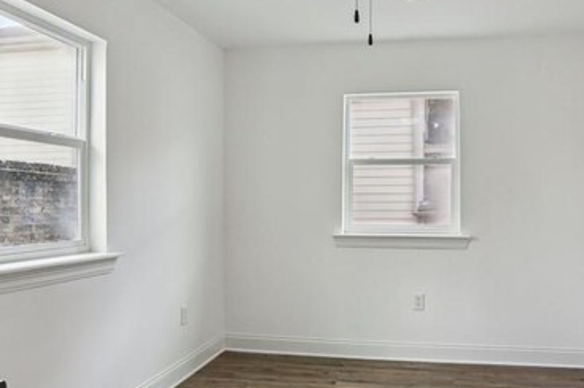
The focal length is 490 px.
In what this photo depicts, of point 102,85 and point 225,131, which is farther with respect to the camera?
point 225,131

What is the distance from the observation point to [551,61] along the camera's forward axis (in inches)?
138

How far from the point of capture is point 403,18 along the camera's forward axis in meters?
3.31

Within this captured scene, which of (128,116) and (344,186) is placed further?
(344,186)

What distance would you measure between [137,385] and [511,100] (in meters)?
3.25

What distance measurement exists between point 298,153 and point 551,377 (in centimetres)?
257

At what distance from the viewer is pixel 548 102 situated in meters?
3.52

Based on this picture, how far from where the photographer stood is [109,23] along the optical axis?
2829mm

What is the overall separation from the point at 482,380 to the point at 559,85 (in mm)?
2266

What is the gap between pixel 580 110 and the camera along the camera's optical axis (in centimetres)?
345

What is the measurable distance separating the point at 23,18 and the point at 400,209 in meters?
2.68

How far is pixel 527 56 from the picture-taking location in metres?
3.56

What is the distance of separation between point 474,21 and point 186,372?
127 inches

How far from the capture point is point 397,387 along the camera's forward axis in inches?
127

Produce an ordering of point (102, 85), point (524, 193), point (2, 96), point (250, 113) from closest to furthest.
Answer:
point (2, 96)
point (102, 85)
point (524, 193)
point (250, 113)

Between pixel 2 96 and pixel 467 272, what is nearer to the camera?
pixel 2 96

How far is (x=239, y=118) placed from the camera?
4208 millimetres

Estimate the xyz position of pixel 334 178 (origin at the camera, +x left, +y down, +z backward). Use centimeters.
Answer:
(-36, -12, -397)

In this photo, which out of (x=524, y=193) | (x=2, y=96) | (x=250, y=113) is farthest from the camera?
(x=250, y=113)

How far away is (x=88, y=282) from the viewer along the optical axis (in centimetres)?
264

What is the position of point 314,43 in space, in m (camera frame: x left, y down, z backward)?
(-0.20, -1.20, -3.98)

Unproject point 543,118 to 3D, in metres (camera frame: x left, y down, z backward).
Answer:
(-1.92, -0.58, -3.52)

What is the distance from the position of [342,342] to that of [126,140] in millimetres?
2230
